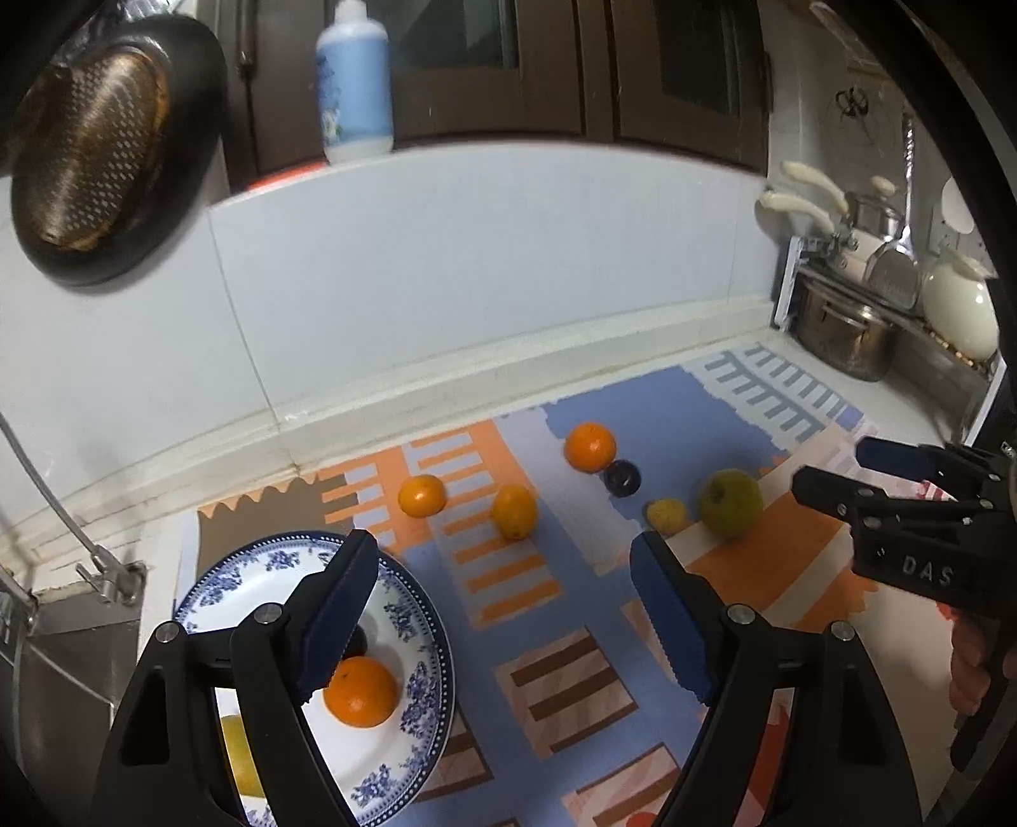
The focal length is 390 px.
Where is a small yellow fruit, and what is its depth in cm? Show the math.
Pixel: (513, 512)
Endpoints: (514, 484), (514, 540)
Span in pixels = 540 - 484 = 56 px
Physical span ~ 3.8 cm
Distance from the camera = focal length * physical span / span in pixels = 390 * 3.8 / 56 = 26.5 cm
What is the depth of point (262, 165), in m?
0.233
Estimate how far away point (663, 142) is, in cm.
36.1
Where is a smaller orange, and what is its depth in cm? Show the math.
Pixel: (421, 495)
Endpoints: (398, 502), (445, 490)
Span in pixels = sqrt((445 - 398)**2 + (502 - 490)**2) = 49 px
Physical span ~ 3.6 cm
Distance from the camera = focal length * physical span / span in pixels = 390 * 3.6 / 49 = 28.7 cm
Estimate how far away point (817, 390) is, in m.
0.375
